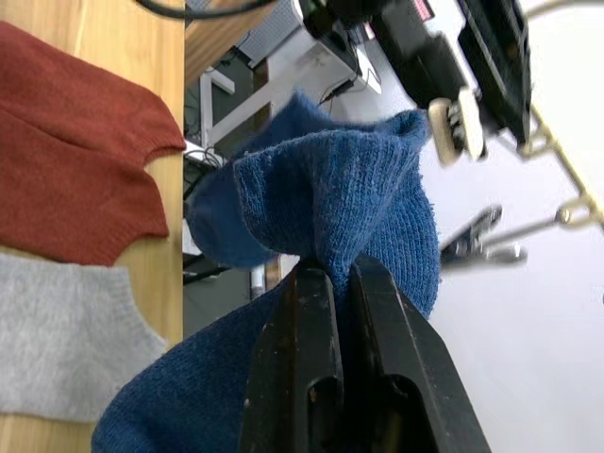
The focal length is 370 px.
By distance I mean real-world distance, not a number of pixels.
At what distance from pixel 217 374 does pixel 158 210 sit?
227 millimetres

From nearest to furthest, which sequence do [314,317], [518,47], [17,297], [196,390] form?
[314,317] < [196,390] < [518,47] < [17,297]

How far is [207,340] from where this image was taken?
0.106 m

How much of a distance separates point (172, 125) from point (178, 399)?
0.298 m

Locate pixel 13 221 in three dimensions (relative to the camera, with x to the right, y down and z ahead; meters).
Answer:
(-0.183, -0.001, 0.230)

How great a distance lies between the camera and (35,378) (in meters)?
0.208

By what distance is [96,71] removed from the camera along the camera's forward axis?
0.314m

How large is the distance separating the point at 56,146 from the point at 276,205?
24.0 cm

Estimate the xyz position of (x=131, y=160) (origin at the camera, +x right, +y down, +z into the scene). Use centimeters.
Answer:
(-14.0, -5.1, 29.9)

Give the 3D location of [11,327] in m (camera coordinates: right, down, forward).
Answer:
(-0.169, 0.060, 0.211)

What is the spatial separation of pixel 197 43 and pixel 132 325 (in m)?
0.343

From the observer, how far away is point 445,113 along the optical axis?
0.503ft

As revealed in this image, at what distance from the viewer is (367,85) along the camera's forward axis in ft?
3.434

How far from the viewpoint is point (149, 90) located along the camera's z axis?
1.133ft

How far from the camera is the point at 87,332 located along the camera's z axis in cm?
24.0

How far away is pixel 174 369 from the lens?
0.104 m

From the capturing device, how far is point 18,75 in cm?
26.8

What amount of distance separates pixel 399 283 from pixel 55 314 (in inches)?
8.93

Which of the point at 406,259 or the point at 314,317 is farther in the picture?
the point at 406,259

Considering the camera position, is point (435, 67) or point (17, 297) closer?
point (435, 67)

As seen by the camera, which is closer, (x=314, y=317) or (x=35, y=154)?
(x=314, y=317)

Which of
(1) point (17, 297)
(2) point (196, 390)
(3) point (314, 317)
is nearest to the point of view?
(3) point (314, 317)

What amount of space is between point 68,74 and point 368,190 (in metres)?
0.309
